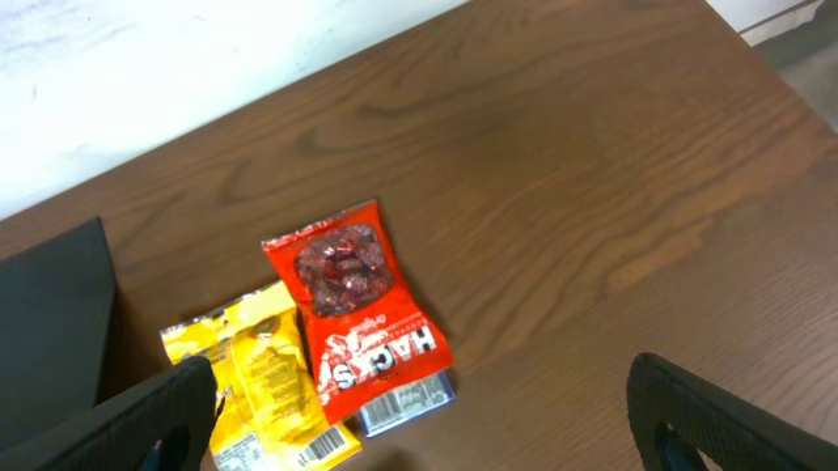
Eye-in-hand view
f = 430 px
Getting the TCP in line with the yellow snack packet at (275, 433) takes 109 mm left and 205 mm down.
The red packet at (376, 342) lies to the gripper's left.
The camera sees the yellow snack packet at (275, 433) at a depth of 326 mm.
Counting only the direction the gripper points, the red packet at (376, 342) is ahead of the jaw tips by 208 mm.
